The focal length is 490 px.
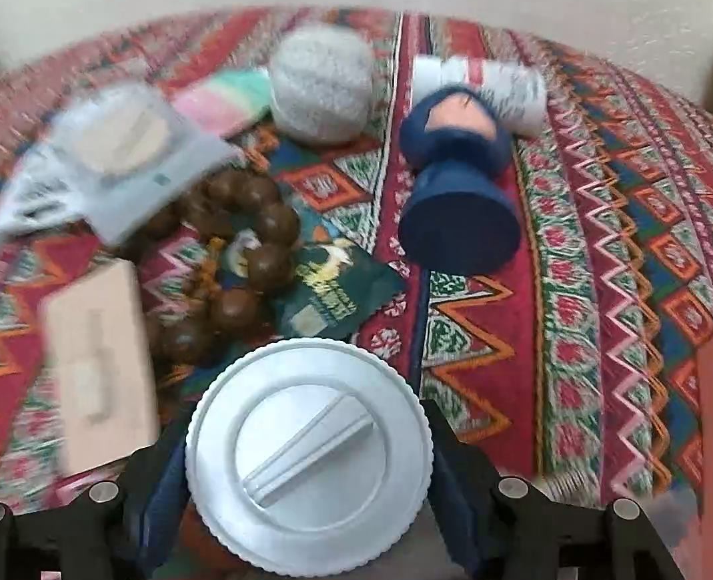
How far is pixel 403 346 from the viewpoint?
6.15 inches

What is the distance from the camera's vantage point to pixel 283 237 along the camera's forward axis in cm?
16.3

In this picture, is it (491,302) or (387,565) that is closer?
(387,565)

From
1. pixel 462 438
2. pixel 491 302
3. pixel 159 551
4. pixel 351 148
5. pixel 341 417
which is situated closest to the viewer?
pixel 159 551

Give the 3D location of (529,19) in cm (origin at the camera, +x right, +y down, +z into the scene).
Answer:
(21.8, -32.5, 38.2)

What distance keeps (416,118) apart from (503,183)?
62 mm

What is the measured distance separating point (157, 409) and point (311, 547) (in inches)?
3.61

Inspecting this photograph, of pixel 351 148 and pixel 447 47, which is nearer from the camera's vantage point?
pixel 351 148

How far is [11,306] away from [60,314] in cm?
5.3

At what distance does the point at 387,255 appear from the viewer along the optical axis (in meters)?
0.180

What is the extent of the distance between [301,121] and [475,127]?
0.279 feet

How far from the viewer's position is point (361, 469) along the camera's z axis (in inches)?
3.13

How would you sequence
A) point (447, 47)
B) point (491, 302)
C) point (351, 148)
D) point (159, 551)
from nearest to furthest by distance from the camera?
point (159, 551)
point (491, 302)
point (351, 148)
point (447, 47)

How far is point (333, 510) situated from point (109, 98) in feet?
0.912

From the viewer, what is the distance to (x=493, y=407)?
0.471 ft

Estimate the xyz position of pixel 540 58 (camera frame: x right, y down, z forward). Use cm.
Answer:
(18.0, -21.7, 31.3)

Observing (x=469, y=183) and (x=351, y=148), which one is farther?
(x=351, y=148)

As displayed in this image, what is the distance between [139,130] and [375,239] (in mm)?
144

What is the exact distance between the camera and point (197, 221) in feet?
0.563

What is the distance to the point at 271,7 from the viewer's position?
381 millimetres

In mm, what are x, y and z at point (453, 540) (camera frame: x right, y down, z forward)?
(19, 46, 64)

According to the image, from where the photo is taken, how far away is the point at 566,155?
0.227 m

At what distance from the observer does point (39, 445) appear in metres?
0.124
